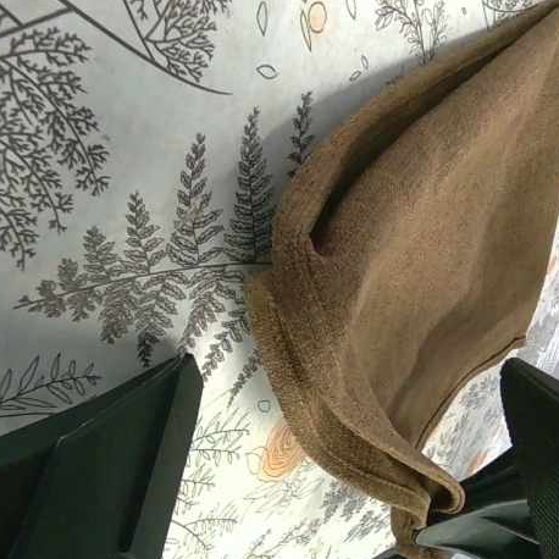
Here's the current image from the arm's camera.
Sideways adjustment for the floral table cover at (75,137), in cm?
Left by 5.2 centimetres.
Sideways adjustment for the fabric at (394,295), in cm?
Right by 2.0 centimetres.
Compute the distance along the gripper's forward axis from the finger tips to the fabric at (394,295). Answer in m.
0.061 metres.
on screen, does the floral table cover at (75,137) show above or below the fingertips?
Above.
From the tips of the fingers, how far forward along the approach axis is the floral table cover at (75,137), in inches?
0.3 inches.
